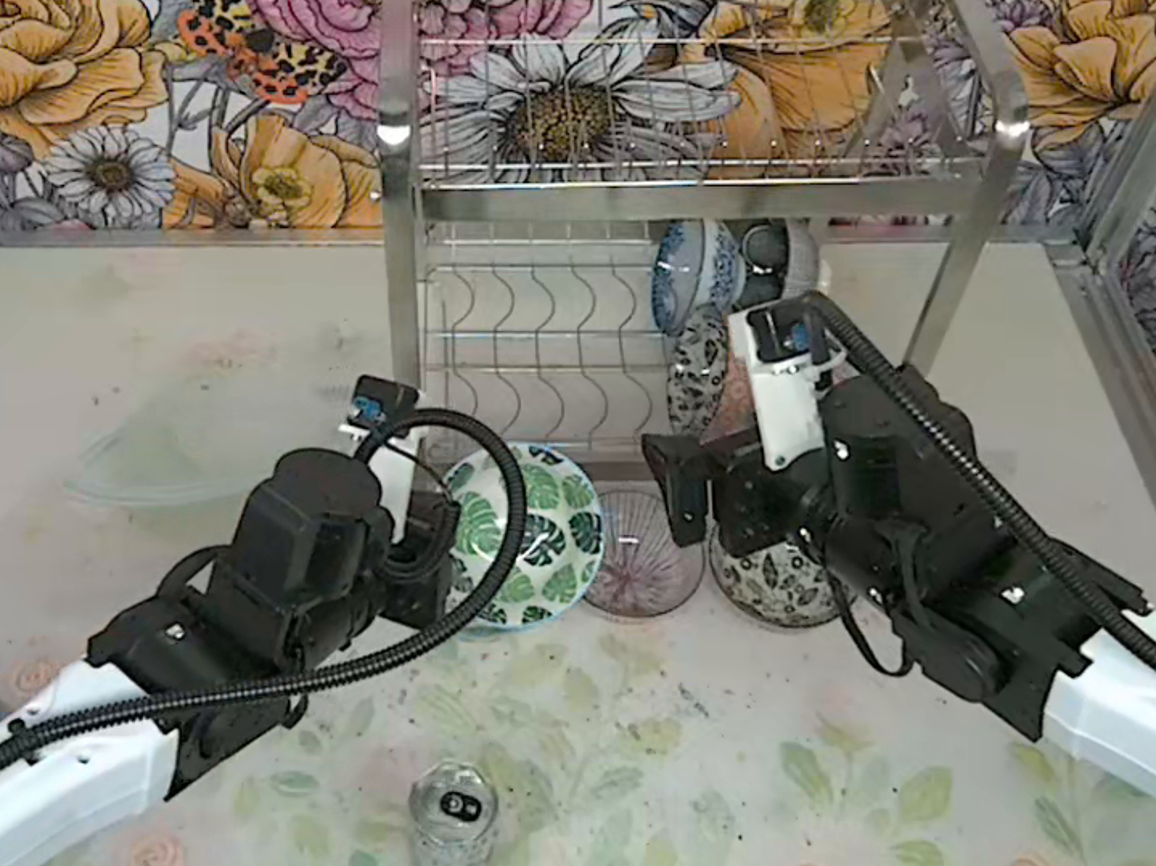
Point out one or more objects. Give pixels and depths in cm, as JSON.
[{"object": "silver drink can", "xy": [454, 805], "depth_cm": 72.8}]
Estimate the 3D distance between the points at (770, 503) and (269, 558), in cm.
28.5
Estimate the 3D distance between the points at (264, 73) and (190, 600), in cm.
62.0
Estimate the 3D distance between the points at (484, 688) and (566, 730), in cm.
6.9
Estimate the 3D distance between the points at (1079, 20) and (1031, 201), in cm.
22.4
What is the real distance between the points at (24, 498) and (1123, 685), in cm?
82.3
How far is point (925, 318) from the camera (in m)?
0.875
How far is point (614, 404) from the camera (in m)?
1.047
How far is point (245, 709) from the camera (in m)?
0.579
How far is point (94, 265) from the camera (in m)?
1.207
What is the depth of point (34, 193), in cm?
121.7
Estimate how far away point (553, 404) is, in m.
1.050
